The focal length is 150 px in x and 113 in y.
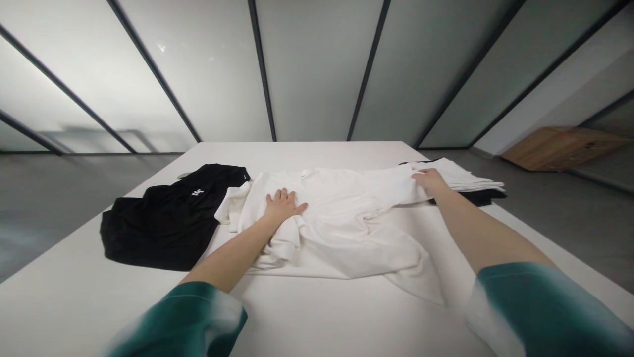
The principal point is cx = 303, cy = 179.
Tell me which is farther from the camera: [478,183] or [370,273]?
[478,183]

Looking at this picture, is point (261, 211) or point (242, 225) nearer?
point (242, 225)

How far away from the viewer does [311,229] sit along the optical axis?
36.7cm

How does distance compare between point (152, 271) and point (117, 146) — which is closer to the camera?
point (152, 271)

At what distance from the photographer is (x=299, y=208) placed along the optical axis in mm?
447

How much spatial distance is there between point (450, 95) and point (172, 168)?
261.7 cm

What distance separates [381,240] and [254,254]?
28.6cm

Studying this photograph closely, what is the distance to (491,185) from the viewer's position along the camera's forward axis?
1.461ft

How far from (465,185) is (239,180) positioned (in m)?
0.733

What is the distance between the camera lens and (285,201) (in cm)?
46.4

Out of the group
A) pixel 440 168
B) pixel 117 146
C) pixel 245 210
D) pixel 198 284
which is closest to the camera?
pixel 198 284

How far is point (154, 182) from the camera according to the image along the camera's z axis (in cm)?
59.0

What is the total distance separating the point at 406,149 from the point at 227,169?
87.4 centimetres

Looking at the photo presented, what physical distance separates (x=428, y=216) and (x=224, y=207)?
1.940 feet

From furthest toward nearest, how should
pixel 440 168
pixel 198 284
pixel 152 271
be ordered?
1. pixel 440 168
2. pixel 152 271
3. pixel 198 284

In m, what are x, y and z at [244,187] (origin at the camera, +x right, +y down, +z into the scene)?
(-0.193, 0.036, 0.508)

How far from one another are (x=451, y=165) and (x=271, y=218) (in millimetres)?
680

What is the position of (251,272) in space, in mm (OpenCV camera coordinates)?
(-107, 254, 318)

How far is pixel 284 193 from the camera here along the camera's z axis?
509mm

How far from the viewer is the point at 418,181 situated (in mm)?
477

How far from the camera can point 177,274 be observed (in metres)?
0.302

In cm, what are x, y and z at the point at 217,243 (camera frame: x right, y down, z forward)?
(-20.9, 20.9, 37.6)

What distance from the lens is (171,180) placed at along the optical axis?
59.3 cm
